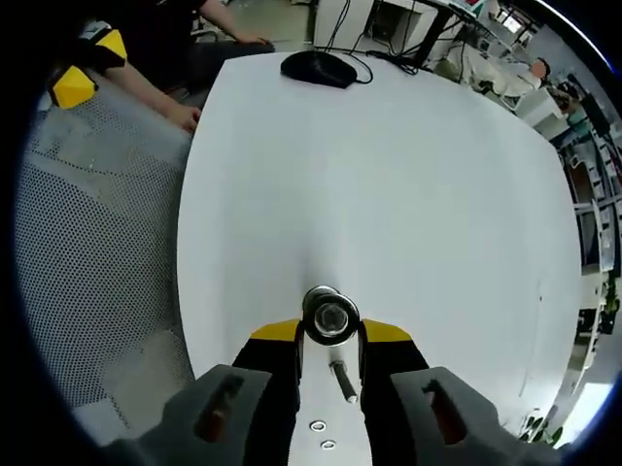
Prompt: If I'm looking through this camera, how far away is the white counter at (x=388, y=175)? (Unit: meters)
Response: I'd say 0.221 m.

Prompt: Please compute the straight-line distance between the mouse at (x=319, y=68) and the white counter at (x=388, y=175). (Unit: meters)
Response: 0.183 m or so.

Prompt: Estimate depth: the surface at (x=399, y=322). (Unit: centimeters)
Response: Estimated at 19.1 cm.

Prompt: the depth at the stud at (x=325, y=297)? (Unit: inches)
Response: Around 5.1 in.

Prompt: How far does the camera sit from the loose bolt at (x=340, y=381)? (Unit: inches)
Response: Maybe 5.7 in.

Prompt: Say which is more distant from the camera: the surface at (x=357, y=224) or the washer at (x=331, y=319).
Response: The surface at (x=357, y=224) sits farther back.

